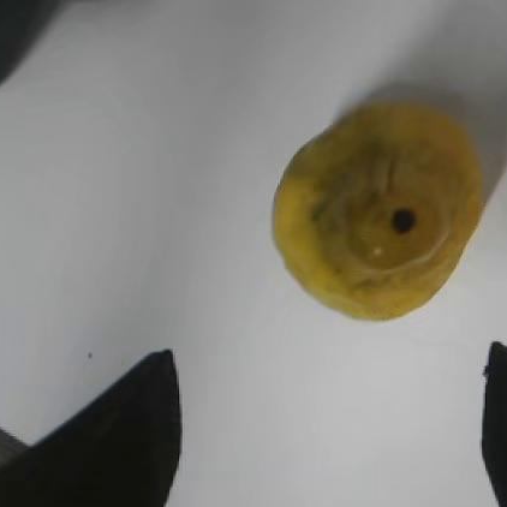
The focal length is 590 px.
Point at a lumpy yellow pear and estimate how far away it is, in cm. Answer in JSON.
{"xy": [379, 198], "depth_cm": 16.5}
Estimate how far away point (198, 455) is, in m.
0.284
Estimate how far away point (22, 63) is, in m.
0.247
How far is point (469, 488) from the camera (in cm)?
25.4
